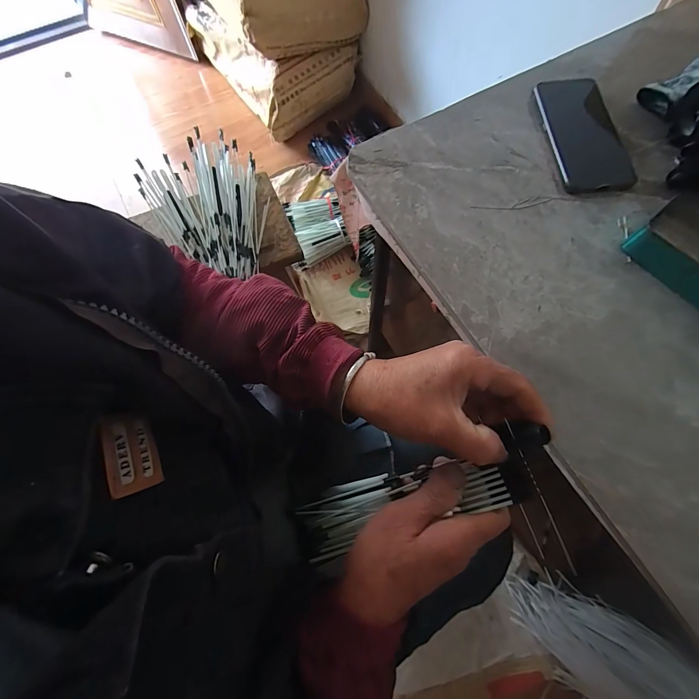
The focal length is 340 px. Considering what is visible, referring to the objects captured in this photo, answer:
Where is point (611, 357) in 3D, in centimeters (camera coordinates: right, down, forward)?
(24.3, 0.7, 32.0)

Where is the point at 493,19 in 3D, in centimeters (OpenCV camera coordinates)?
(51.1, -117.2, 122.4)

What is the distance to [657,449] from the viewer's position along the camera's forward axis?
0.962ft

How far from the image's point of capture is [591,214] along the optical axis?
0.376m

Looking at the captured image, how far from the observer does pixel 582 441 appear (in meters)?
0.298

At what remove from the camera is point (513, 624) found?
0.866 meters

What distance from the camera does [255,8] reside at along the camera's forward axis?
107.0 centimetres

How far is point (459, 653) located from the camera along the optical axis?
867mm

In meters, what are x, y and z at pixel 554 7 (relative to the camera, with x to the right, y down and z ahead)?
(0.709, -1.182, 1.194)

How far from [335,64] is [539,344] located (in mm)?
1450

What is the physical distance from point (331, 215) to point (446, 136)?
85.3 centimetres

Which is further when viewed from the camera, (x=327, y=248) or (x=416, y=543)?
(x=327, y=248)

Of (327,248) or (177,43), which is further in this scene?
(177,43)

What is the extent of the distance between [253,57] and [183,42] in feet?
2.548

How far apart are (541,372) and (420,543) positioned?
7.73 inches

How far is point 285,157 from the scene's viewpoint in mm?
1416

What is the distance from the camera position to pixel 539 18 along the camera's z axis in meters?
1.217

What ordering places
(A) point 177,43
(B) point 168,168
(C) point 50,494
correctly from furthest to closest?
(A) point 177,43 → (B) point 168,168 → (C) point 50,494

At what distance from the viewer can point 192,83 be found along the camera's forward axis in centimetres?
163.2

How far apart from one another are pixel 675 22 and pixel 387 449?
691 mm

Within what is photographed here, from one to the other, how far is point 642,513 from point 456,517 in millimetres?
175

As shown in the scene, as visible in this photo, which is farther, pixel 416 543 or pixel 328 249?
pixel 328 249

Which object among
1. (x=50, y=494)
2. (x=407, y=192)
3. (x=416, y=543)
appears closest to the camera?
(x=50, y=494)
